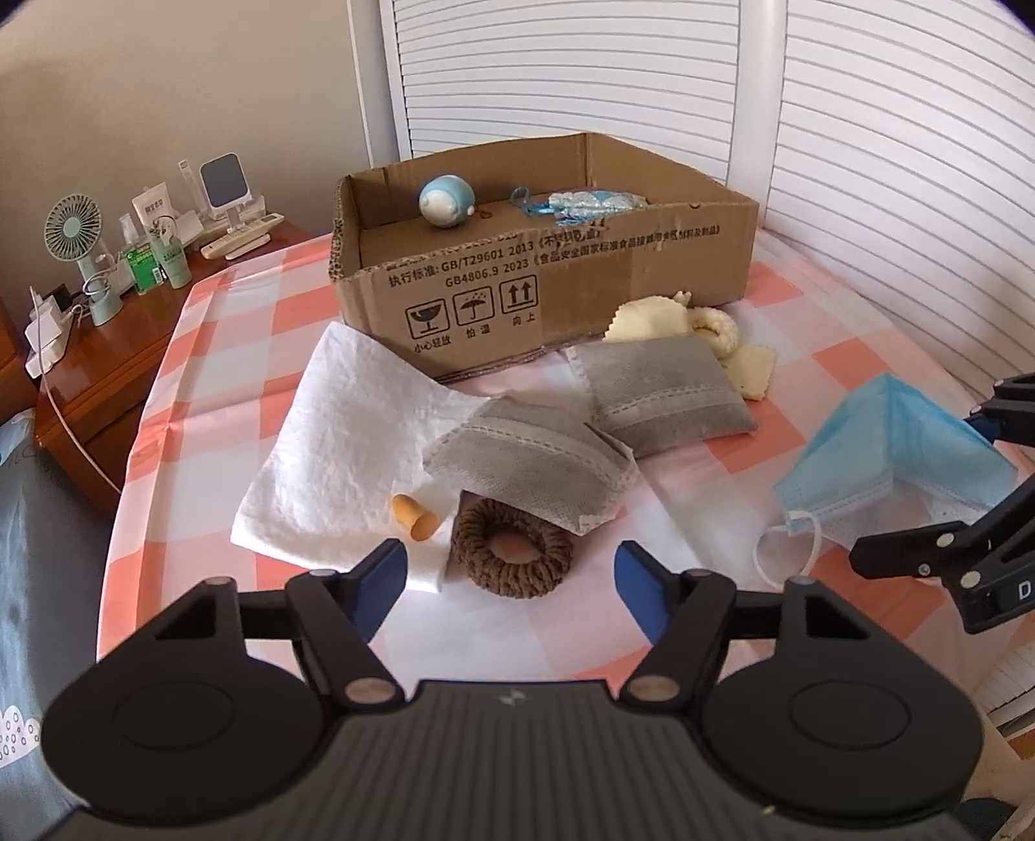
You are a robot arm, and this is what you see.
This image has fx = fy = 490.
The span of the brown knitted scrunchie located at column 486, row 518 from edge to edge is 46 mm.
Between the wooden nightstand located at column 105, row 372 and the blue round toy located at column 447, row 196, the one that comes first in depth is the blue round toy.
